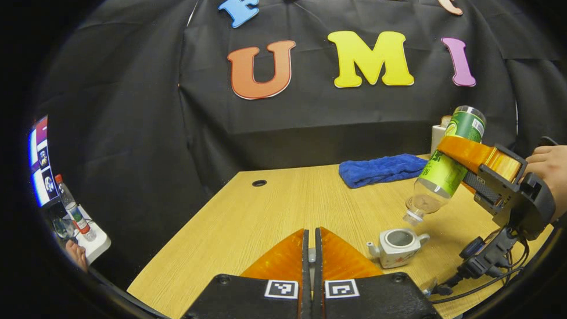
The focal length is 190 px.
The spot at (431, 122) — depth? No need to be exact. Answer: 552 mm
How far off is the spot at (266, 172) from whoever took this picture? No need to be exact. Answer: 743 mm
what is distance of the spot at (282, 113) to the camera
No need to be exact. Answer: 685 mm
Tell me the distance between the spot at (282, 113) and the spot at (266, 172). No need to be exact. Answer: 271 mm
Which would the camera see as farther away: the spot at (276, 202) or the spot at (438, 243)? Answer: The spot at (276, 202)
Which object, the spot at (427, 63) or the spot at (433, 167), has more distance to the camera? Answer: The spot at (427, 63)
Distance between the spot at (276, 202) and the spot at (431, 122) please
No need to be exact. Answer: 676 mm
